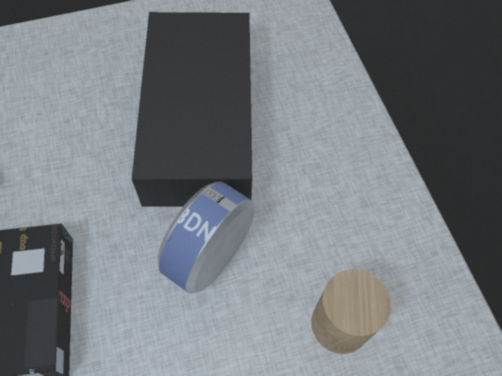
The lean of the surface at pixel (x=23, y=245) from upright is 90 degrees.
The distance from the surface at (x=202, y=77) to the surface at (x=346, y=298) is 231 mm.
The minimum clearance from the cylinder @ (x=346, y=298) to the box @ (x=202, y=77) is 102 mm.
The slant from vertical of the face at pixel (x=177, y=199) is 0 degrees.
